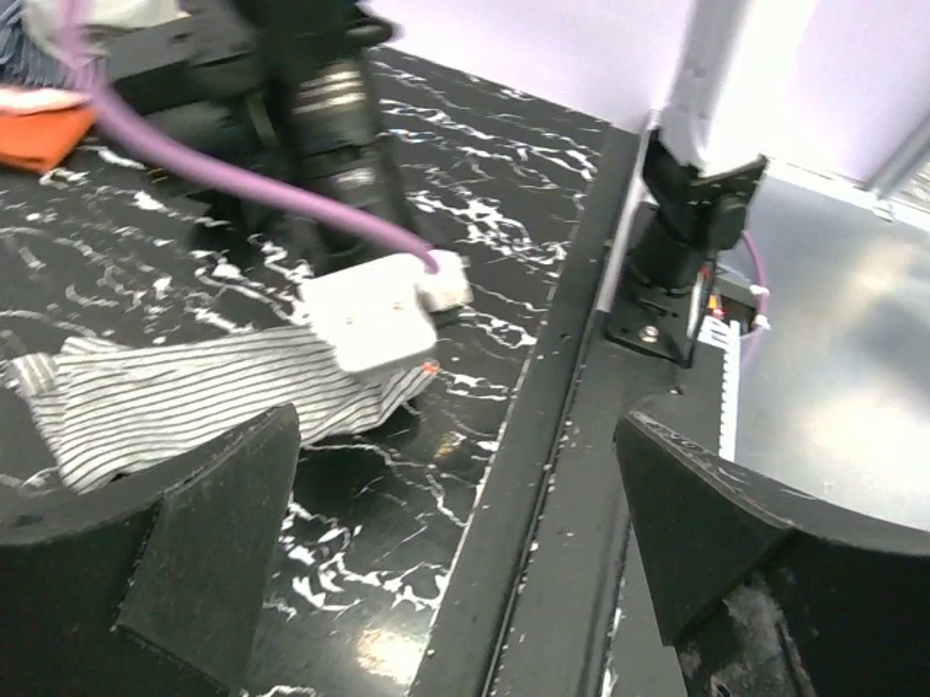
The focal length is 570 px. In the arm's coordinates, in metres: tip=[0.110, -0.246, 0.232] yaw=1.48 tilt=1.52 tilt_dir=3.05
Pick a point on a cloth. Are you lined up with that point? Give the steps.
Cloth: pixel (118, 410)
Where the gripper would land if lowered straight down: (399, 621)
Error right in the picture ≈ -0.185 m
Error up in the picture ≈ 0.107 m
Picture right, in the arm's axes = (cos(yaw), sin(yaw)) = (cos(1.48), sin(1.48)) = (0.091, 0.996)
Picture up, in the arm's axes = (-sin(yaw), cos(yaw)) = (-0.996, 0.091)
Move = error right * picture right + error up * picture up = -0.185 * (0.091, 0.996) + 0.107 * (-0.996, 0.091) = (-0.123, -0.175) m
Target = tip + move = (0.110, -0.246) + (-0.123, -0.175) = (-0.013, -0.421) m
Distance to move = sqrt((-0.123)^2 + (-0.175)^2) = 0.214 m
Lined up (within 0.02 m)? 0.214 >= 0.02, so no
